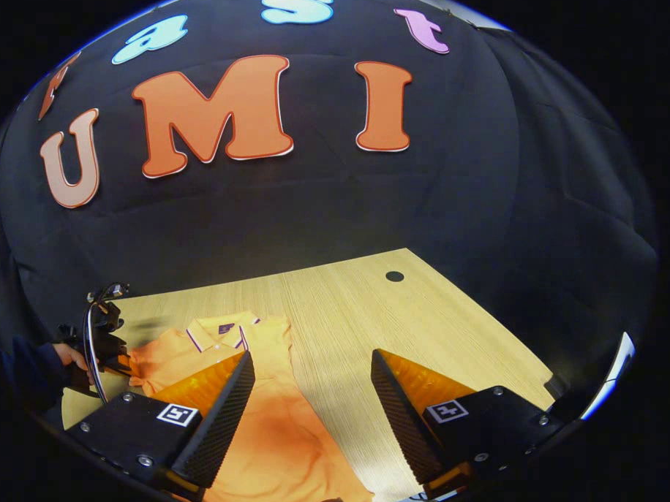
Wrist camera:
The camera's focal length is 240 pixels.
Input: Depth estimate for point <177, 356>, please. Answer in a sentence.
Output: That's 14.0 inches.
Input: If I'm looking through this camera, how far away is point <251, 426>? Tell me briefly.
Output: 9.7 inches or so.
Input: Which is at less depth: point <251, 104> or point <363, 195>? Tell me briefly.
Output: Point <251, 104>, by the look of it.
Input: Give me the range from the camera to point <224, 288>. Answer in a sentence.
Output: The camera is 24.5 inches from point <224, 288>.
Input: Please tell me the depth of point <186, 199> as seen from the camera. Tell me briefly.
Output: Depth: 18.2 inches.
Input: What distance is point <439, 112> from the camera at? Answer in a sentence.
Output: It's roughly 20.3 inches from the lens.
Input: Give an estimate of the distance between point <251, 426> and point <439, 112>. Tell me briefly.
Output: Roughly 35.7 inches in a straight line.
